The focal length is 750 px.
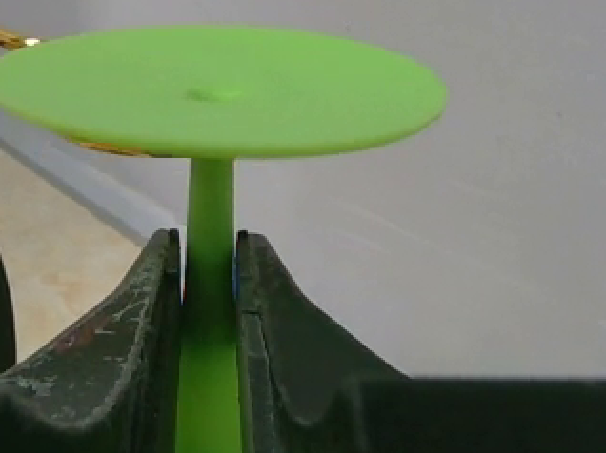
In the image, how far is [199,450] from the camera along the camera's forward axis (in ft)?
0.405

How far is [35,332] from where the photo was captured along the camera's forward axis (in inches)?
18.11

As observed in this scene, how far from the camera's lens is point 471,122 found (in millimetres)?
331

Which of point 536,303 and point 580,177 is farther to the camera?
point 536,303

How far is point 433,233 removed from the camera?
1.227ft

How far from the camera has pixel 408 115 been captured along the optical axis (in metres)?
0.117

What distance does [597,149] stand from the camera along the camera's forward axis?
0.958 ft

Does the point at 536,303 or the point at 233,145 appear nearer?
the point at 233,145

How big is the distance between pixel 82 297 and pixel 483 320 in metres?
0.260

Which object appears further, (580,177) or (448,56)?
(448,56)

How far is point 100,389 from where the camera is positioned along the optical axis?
0.076 m

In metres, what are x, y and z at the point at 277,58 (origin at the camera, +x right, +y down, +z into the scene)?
(-0.005, -0.033, 0.144)

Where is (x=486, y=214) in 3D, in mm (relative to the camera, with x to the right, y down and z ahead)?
(82, -6, 345)

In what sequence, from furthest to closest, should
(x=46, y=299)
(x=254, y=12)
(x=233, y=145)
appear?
1. (x=46, y=299)
2. (x=254, y=12)
3. (x=233, y=145)

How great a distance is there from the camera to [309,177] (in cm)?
42.9

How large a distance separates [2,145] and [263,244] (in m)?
0.659

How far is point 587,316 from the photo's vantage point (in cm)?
32.5

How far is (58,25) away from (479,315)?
0.421 meters

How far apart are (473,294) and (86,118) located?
0.292m

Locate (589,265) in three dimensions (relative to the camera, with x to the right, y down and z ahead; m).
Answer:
(0.115, 0.015, 0.315)

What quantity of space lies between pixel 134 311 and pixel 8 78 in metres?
0.045

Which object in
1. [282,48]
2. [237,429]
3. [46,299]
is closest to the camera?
[237,429]
